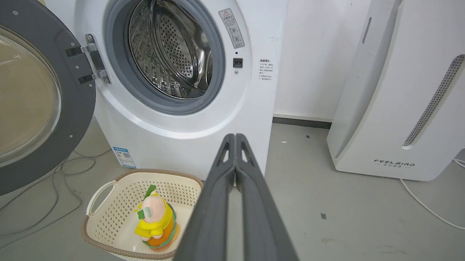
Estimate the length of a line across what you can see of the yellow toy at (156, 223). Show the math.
Actual size ≈ 14.6 cm
Edges: (140, 203), (172, 242)
Size in pixels = √((172 − 140)² + (242 − 203)²) = 50 px
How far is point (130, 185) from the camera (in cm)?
58.9
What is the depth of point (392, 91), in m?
0.50
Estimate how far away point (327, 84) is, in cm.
86.9
